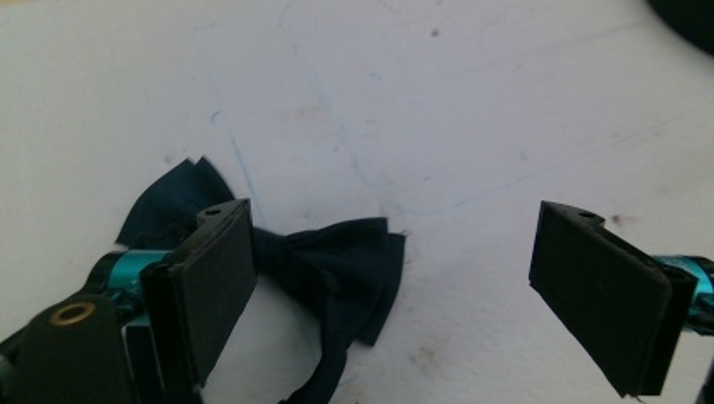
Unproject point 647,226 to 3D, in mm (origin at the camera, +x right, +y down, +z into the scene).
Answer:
(159, 13, 199)

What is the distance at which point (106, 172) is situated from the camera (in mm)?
177

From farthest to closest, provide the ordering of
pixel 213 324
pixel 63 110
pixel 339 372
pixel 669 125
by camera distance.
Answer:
pixel 669 125, pixel 63 110, pixel 339 372, pixel 213 324

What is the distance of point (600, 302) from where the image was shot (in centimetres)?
7.7

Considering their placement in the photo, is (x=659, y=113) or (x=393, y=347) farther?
(x=659, y=113)

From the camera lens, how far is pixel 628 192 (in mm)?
208

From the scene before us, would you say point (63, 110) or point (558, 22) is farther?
point (558, 22)

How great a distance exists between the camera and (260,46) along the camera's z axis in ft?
0.74

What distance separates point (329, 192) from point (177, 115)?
9.3cm

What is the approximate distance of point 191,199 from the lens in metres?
0.17

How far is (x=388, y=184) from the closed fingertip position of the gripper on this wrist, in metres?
0.08

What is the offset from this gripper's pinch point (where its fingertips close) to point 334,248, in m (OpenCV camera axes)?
(-0.020, 0.013, 0.051)

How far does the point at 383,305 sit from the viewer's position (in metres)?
0.16

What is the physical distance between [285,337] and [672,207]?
0.22 metres

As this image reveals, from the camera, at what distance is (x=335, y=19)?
24.4 cm

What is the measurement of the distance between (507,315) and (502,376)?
0.087ft

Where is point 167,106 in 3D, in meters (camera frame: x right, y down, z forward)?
(-0.103, -0.052, 0.198)

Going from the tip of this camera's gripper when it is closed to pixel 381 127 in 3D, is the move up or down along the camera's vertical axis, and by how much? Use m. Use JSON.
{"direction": "up", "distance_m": 0.050}

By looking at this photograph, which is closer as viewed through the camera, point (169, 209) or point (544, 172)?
point (169, 209)

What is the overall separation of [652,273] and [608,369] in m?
0.02

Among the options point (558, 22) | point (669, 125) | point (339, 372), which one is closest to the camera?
point (339, 372)

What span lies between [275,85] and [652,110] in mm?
245

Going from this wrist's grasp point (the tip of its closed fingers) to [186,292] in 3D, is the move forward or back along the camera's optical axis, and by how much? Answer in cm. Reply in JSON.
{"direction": "back", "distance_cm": 4.8}

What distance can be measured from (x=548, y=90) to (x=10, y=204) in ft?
0.99

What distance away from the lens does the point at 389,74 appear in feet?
0.74

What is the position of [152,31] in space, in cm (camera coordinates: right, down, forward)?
(-12.5, -10.4, 22.1)

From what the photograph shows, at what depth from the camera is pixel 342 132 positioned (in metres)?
0.20
